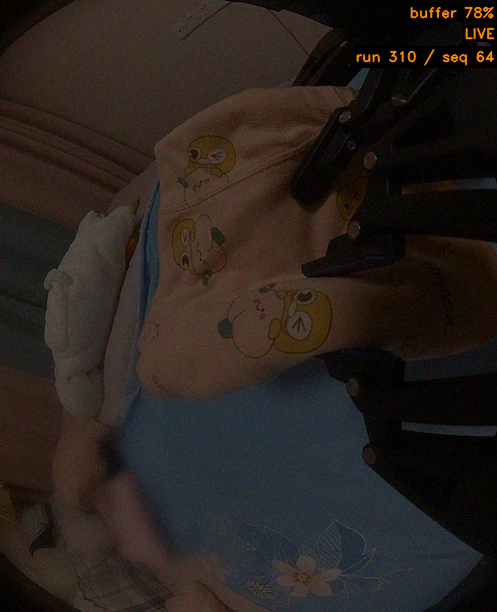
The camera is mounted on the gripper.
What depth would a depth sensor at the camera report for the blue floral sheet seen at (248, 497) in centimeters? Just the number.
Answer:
23.7
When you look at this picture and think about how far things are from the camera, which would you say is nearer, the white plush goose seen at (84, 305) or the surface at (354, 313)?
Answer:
surface at (354, 313)
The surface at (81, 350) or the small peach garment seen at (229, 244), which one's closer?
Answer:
small peach garment seen at (229, 244)
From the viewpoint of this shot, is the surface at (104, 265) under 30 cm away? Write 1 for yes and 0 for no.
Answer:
0
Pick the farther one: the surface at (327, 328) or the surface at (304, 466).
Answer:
surface at (304, 466)
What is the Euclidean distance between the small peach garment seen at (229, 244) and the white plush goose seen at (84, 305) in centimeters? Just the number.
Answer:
49.6
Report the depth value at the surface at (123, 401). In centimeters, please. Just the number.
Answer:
46.2
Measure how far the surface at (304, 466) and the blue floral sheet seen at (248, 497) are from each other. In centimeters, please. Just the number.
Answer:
10.5
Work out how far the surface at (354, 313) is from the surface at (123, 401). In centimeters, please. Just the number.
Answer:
55.4
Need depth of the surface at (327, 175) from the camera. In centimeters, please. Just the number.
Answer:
8.9
